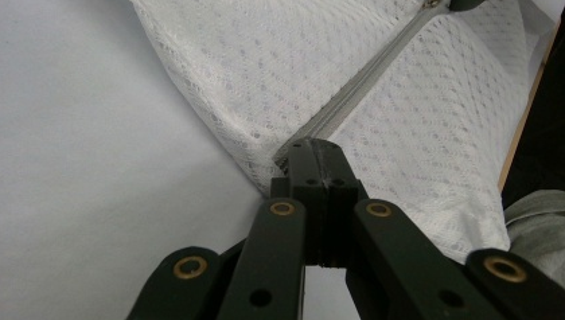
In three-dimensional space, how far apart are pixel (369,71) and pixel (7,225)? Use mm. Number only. 152
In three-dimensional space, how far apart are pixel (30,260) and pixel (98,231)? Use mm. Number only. 16
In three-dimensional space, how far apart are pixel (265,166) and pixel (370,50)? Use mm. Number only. 100
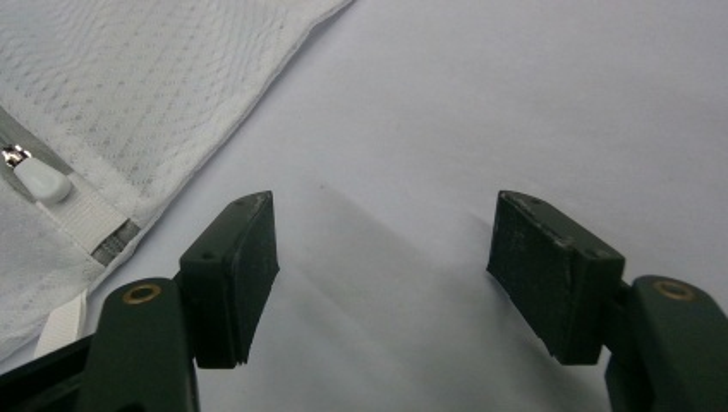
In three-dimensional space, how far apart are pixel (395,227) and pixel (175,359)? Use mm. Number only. 75
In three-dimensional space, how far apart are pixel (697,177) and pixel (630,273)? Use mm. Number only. 36
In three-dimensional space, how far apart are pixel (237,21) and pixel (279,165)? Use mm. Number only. 84
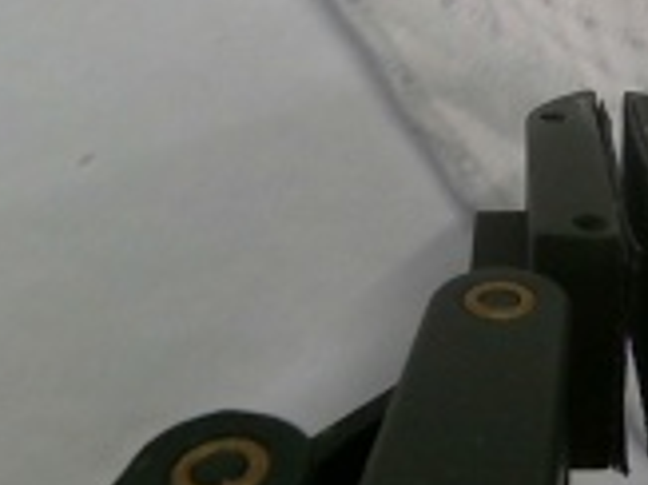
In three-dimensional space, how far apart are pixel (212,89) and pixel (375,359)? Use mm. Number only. 41
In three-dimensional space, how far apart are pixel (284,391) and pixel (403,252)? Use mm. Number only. 23
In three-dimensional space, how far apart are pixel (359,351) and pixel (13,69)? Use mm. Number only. 53
